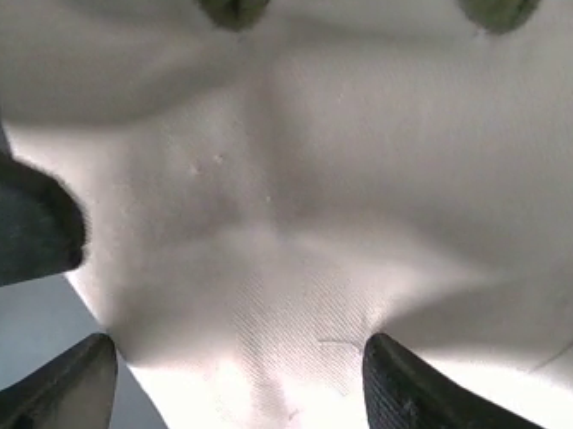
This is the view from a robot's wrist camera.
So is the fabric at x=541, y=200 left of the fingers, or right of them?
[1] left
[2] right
[2]
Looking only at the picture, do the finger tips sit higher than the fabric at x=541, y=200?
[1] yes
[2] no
[2]
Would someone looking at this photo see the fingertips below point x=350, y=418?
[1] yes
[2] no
[2]
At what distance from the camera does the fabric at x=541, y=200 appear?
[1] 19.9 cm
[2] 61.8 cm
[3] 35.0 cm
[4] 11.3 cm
[4]
